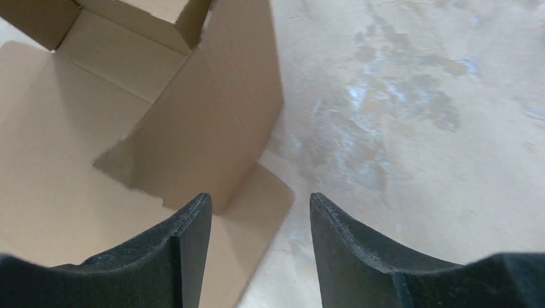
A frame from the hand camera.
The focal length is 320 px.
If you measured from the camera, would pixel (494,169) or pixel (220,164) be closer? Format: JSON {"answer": "pixel (220,164)"}
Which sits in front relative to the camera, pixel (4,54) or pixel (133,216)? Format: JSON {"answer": "pixel (133,216)"}
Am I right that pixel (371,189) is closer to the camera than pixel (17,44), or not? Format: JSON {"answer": true}
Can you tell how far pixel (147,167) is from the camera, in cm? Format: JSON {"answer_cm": 12.9}
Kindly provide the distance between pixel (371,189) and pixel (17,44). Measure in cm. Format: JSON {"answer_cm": 41.8}
